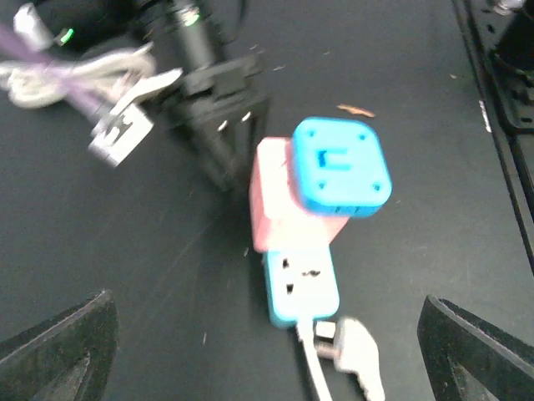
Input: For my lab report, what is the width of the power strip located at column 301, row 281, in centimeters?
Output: approximately 5.2 cm
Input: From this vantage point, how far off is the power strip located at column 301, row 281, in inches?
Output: approximately 9.6 in
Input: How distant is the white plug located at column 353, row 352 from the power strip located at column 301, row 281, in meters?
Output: approximately 0.061 m
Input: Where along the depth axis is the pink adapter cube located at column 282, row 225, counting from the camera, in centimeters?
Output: approximately 21.6 cm
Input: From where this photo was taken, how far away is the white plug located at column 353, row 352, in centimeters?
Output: approximately 23.1 cm
